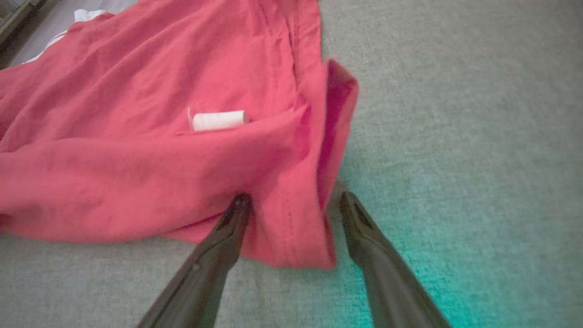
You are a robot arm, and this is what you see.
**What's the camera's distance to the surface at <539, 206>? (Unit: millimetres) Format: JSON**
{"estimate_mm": 80}

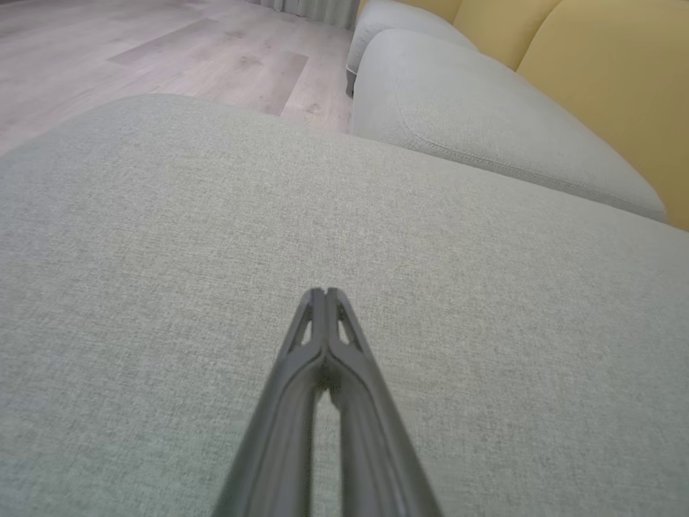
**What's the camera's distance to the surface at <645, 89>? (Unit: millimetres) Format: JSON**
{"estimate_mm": 837}

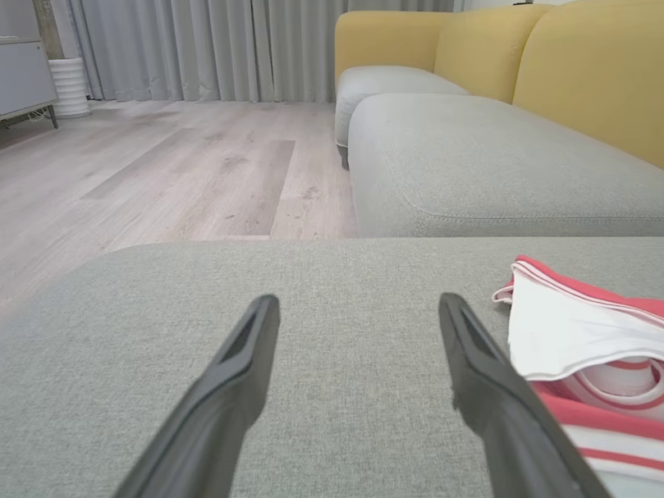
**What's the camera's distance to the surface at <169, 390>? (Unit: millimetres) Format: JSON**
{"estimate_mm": 227}

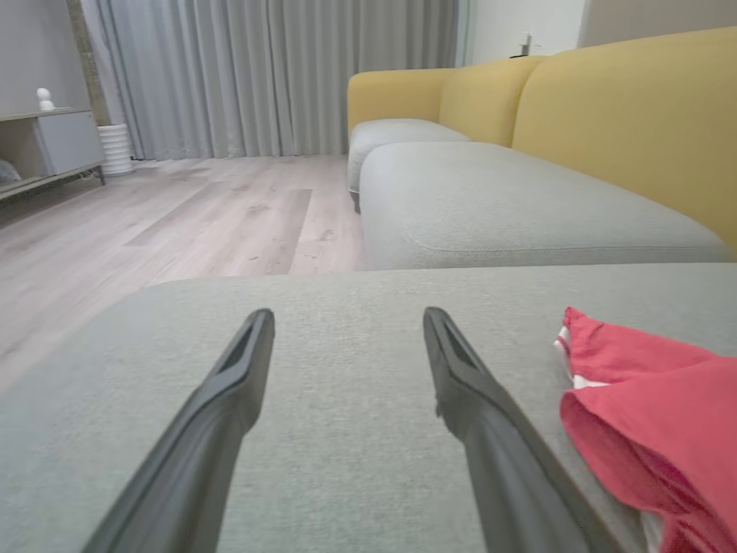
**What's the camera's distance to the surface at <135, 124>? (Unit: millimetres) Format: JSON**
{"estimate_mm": 3252}

